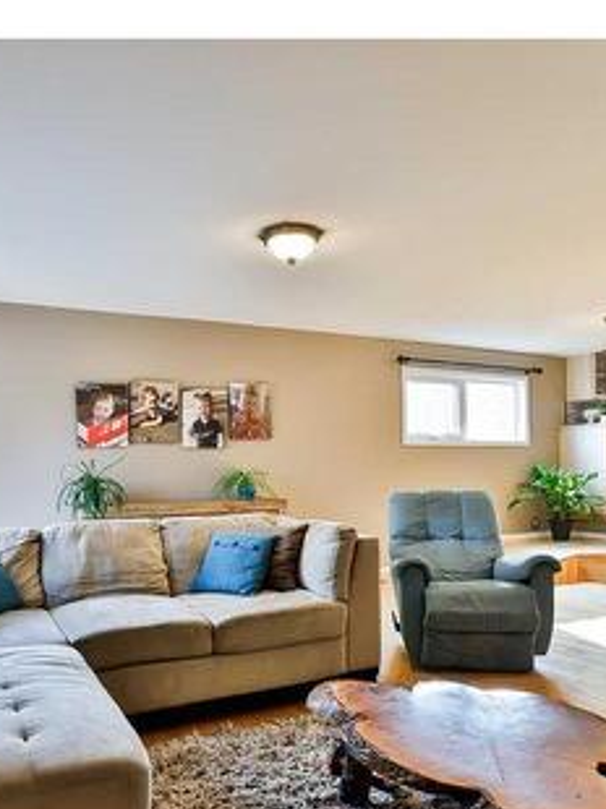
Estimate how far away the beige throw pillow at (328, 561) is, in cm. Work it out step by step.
Edges: (333, 521), (321, 597)
Real span ≈ 36.6 cm
Span in the image = √((333 − 321)² + (597 − 521)²) = 77 px
Focal length ≈ 660 px
Distance from the camera = focal length × real span ÷ span in the image = 660 × 36.6 ÷ 77 = 313.7 cm
